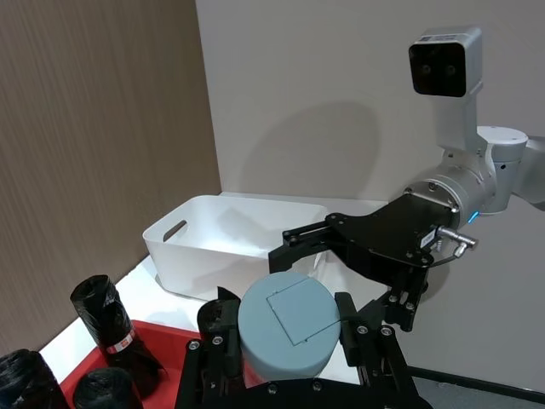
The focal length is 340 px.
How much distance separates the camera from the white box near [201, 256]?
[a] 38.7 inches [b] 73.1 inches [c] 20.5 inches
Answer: [c] 20.5 inches
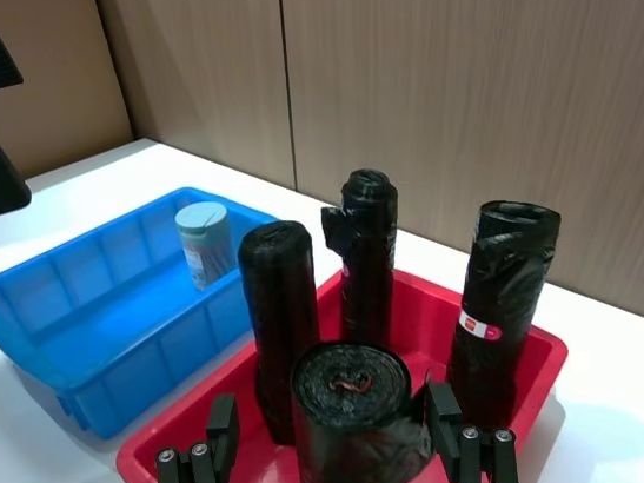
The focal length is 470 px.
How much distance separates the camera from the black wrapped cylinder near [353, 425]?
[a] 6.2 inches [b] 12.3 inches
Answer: [a] 6.2 inches
